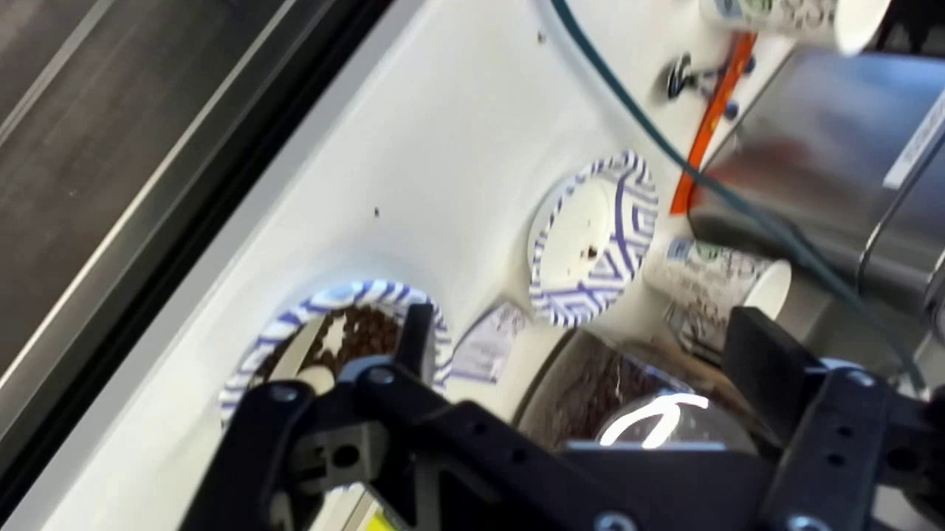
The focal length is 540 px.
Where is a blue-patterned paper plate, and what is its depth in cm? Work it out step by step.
Pixel: (569, 304)
Endpoints: (538, 314), (644, 162)
Size in the image = sqrt((644 - 538)^2 + (314 - 162)^2) = 185 px
Physical size ≈ 14.8 cm
Distance = focal length * physical size / size in the image = 540 * 14.8 / 185 = 43.2 cm
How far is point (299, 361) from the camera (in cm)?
33.5
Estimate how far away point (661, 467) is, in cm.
9.1
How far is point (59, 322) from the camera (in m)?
0.283
